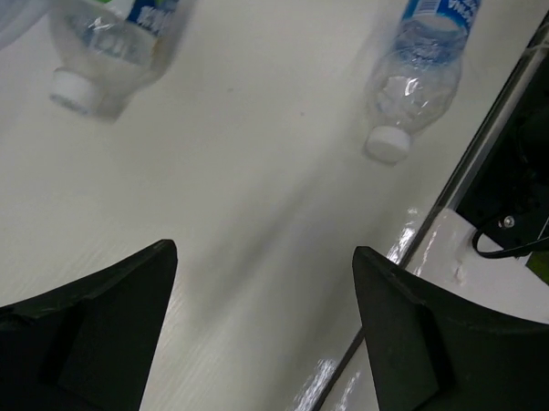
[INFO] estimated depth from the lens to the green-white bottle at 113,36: 23.4 cm
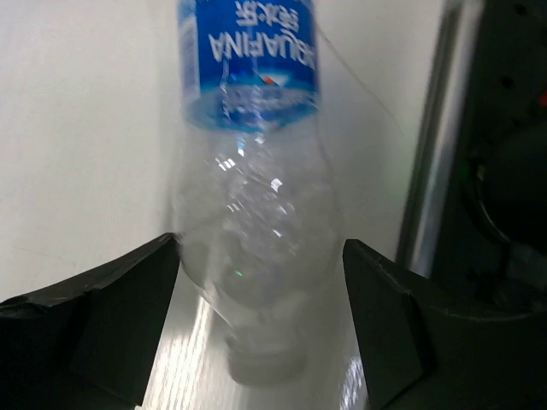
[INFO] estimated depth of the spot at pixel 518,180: 14.0 cm
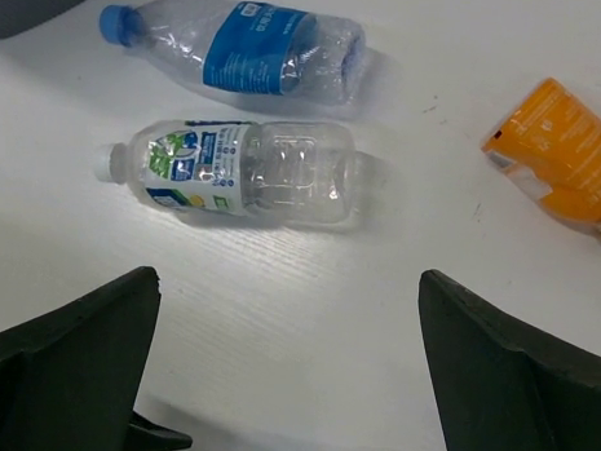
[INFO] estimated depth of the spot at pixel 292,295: 38.1 cm
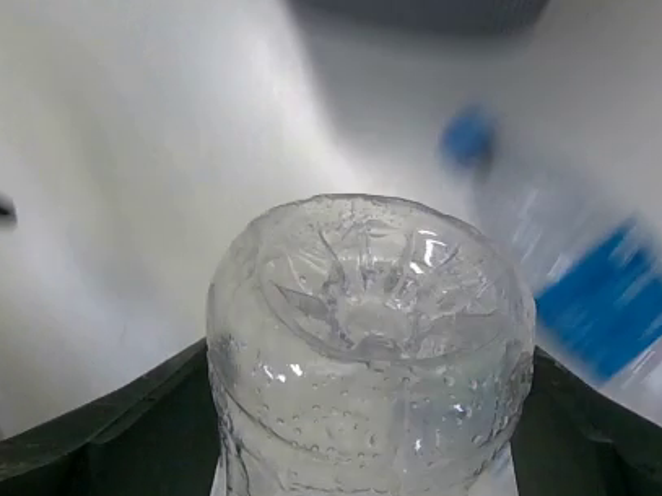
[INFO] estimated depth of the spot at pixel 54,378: 44.9 cm
